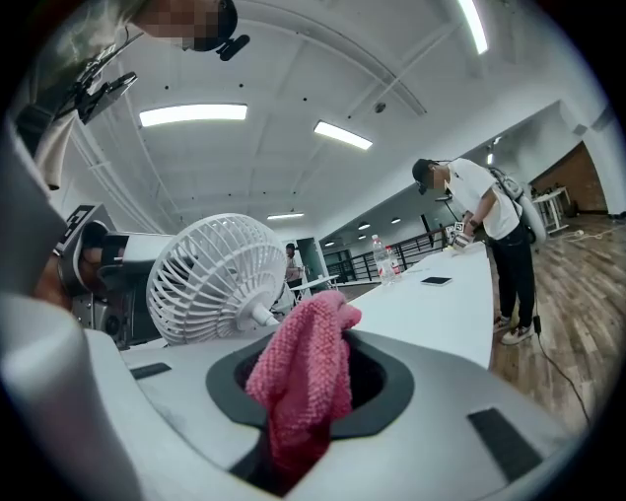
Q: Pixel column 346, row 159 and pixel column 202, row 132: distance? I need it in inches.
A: Approx. 131.0 inches.
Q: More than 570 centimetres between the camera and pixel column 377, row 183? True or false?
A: False.
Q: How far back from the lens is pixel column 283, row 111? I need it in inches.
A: Approx. 76.0 inches.
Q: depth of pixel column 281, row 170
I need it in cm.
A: Approx. 344.9 centimetres.
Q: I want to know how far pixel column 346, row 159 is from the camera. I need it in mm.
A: Approx. 3537 millimetres.
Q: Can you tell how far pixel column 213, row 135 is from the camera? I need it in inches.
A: Approx. 74.7 inches.
